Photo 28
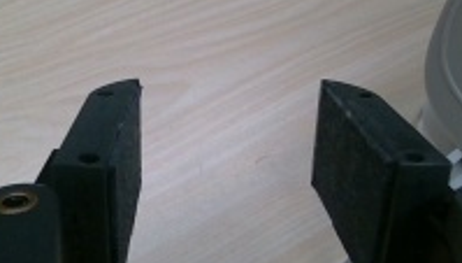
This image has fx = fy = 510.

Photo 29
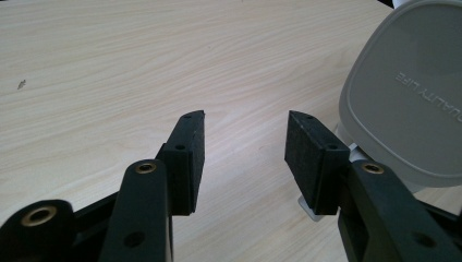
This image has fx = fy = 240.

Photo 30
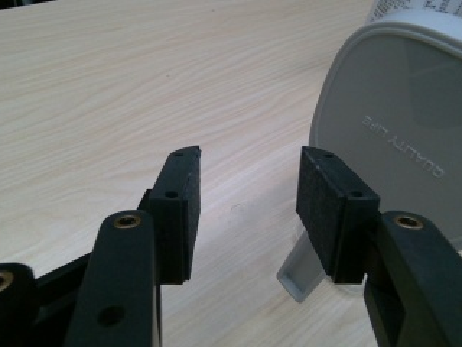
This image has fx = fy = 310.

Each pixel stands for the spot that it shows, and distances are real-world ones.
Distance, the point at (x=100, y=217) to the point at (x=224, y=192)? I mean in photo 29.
Roughly 6.1 in in a straight line.
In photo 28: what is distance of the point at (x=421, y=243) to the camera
3.4 in from the camera.
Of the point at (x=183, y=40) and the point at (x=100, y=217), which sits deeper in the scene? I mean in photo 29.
The point at (x=183, y=40) lies farther out.
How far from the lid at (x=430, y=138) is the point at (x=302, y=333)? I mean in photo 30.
Just about 6.0 in.
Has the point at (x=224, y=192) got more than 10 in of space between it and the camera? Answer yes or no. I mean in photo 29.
no
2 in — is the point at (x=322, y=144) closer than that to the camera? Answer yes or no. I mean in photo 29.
no
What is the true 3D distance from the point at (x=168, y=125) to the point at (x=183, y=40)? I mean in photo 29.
Close to 6.5 in.
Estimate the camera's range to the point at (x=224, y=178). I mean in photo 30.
10.7 in or so.
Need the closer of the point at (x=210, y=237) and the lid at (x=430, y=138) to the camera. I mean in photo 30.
The lid at (x=430, y=138), I think.
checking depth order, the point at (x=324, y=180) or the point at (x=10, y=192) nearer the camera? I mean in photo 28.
Pretty sure it's the point at (x=10, y=192).
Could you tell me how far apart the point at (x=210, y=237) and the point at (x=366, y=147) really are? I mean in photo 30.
Straight line: 5.7 in.
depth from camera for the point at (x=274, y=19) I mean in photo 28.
12.6 in or so.
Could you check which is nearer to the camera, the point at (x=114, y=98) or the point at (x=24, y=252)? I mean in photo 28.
The point at (x=24, y=252) is closer.
